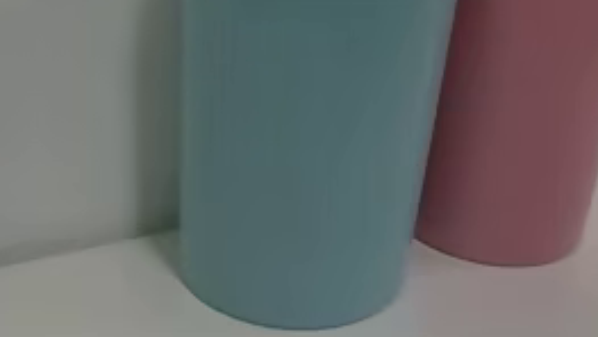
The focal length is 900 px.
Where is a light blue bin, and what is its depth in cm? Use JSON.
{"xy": [308, 78], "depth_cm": 46.1}
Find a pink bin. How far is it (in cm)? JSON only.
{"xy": [544, 37], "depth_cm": 55.8}
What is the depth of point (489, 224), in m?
0.617
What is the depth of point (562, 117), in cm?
58.7
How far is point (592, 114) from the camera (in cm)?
59.9
